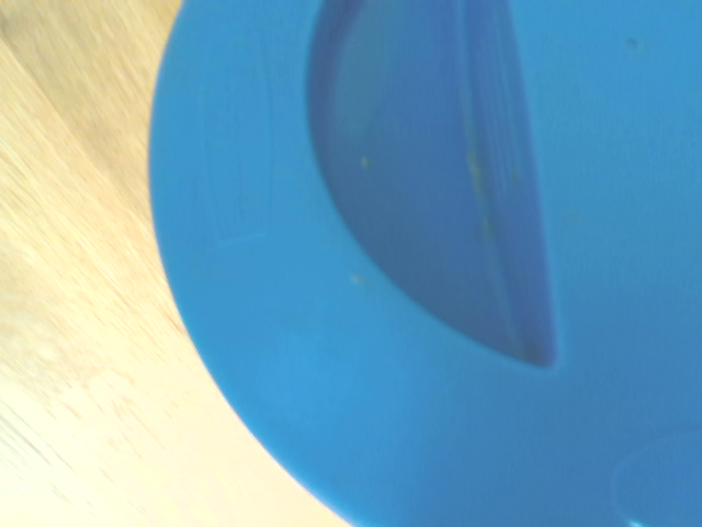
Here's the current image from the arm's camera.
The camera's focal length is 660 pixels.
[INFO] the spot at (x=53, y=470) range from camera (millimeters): 386
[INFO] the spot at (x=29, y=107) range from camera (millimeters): 284
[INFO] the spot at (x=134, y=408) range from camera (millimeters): 374
